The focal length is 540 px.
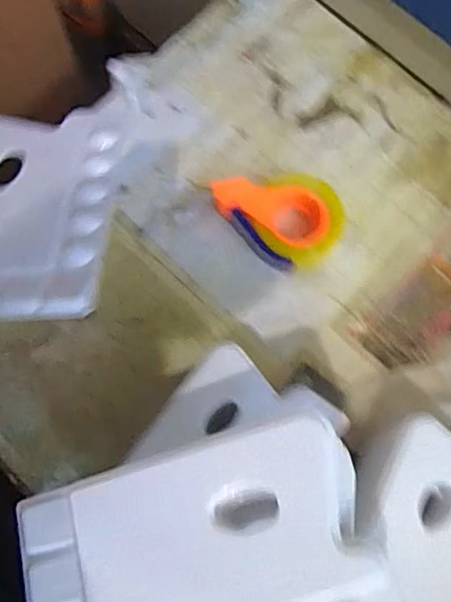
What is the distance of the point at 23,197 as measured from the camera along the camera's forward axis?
0.512 m

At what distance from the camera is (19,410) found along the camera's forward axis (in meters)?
0.714

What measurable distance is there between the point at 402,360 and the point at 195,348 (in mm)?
276

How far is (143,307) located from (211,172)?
0.220 meters

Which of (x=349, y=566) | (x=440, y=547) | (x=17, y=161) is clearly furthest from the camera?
(x=17, y=161)

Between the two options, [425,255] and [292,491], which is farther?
[425,255]

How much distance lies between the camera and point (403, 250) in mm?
748

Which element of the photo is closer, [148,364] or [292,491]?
[292,491]

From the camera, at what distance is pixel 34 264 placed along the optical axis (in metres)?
0.472

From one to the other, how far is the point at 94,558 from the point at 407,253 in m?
0.562

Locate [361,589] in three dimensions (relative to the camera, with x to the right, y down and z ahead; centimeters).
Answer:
(8.4, 17.9, 32.8)

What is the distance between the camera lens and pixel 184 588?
35.4 cm

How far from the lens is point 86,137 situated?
546mm

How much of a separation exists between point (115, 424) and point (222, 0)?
66.7 centimetres

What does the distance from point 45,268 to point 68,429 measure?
0.307m

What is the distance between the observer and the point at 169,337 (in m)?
0.731

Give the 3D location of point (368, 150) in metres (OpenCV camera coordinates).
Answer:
(0.208, -0.216, 0.788)

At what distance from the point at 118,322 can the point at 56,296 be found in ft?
0.961

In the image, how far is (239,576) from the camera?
0.349 metres

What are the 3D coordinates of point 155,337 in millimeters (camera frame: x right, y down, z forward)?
(-93, 50, 731)

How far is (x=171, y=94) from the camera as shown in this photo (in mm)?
825

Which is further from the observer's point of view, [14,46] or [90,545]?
[14,46]

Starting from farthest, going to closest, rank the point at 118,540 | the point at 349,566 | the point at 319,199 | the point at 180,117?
the point at 180,117, the point at 319,199, the point at 118,540, the point at 349,566
